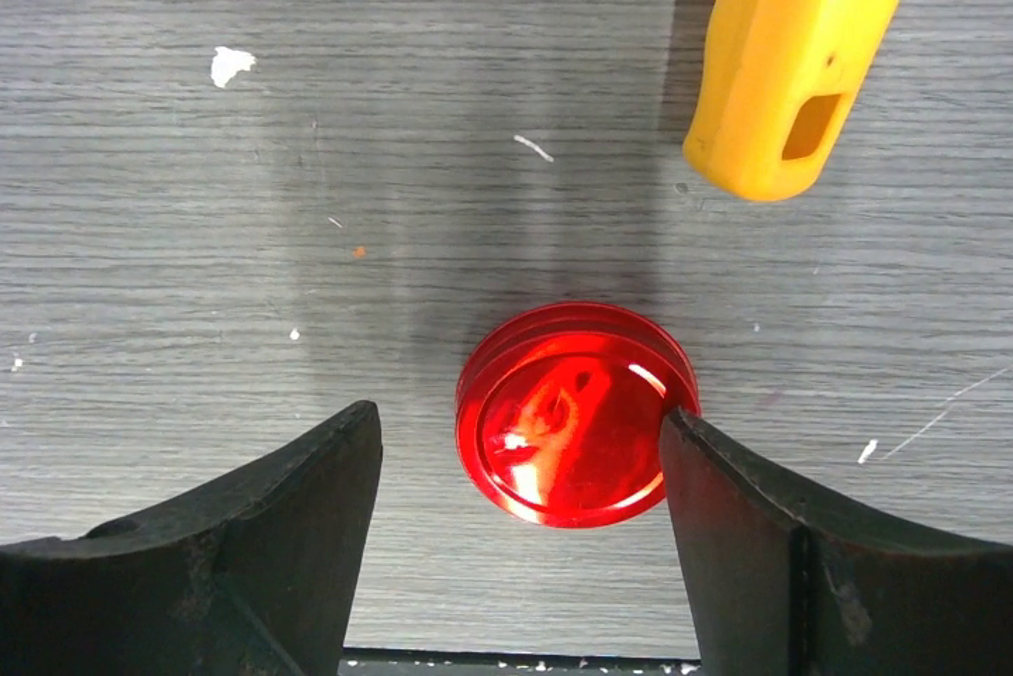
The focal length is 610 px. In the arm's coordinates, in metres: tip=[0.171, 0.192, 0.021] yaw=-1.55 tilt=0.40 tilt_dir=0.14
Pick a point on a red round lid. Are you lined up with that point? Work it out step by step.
Red round lid: pixel (577, 373)
Spot straight below the gripper: (518, 419)
Error right in the picture ≈ 0.013 m
Error up in the picture ≈ 0.015 m
Picture right, in the arm's axes = (cos(yaw), sin(yaw)) = (cos(-1.55), sin(-1.55)) = (0.021, -1.000)
Picture up, in the arm's axes = (-sin(yaw), cos(yaw)) = (1.000, 0.021)
Move = error right × picture right + error up × picture up = 0.013 × (0.021, -1.000) + 0.015 × (1.000, 0.021) = (0.015, -0.013) m
Target = tip + move = (0.171, 0.192) + (0.015, -0.013) = (0.186, 0.179) m
Length of the move = √(0.015² + (-0.013)²) = 0.01985 m
Lined up (within 0.02 m)? 0.01985 < 0.02, so yes
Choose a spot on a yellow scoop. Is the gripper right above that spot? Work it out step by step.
Yellow scoop: pixel (789, 48)
Spot straight below the gripper: (518, 419)
Error right in the picture ≈ 0.045 m
Error up in the picture ≈ 0.082 m
Picture right, in the arm's axes = (cos(yaw), sin(yaw)) = (cos(-1.55), sin(-1.55)) = (0.021, -1.000)
Picture up, in the arm's axes = (-sin(yaw), cos(yaw)) = (1.000, 0.021)
Move = error right × picture right + error up × picture up = 0.045 × (0.021, -1.000) + 0.082 × (1.000, 0.021) = (0.083, -0.043) m
Target = tip + move = (0.171, 0.192) + (0.083, -0.043) = (0.254, 0.149) m
Length of the move = √(0.083² + (-0.043)²) = 0.093 m
Lined up (within 0.02 m)? 0.093 ≥ 0.02, so no
